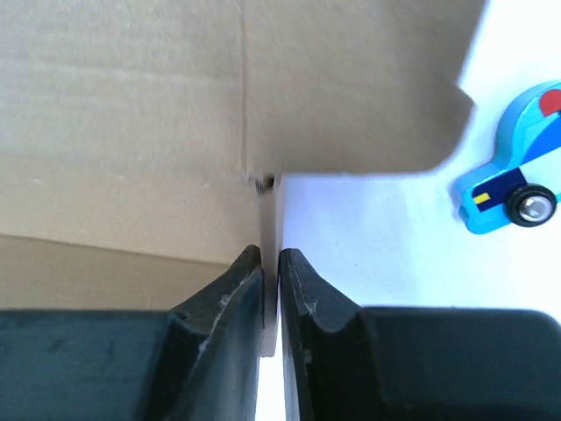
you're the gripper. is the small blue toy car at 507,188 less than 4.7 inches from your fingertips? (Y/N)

Y.

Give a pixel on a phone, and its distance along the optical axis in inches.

No phone visible.

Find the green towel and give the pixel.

Green towel not visible.

